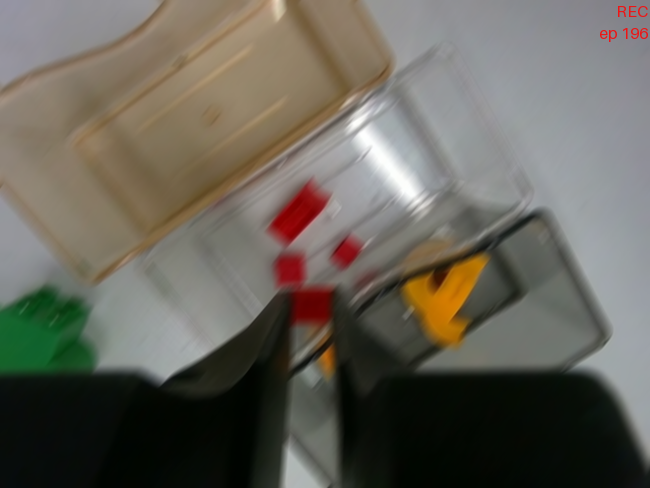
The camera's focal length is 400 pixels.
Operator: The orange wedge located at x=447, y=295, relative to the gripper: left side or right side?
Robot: Right, judging by the image.
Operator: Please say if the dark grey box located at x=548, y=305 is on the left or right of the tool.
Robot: For the dark grey box located at x=548, y=305, it's right.
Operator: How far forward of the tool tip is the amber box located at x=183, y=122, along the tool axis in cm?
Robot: Around 11.4cm forward.
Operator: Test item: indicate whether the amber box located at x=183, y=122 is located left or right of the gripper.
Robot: I'm going with left.
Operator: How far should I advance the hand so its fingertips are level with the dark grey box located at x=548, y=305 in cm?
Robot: Estimated 3.9cm.
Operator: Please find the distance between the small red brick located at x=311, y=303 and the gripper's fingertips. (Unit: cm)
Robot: Around 0.6cm to the small red brick located at x=311, y=303.
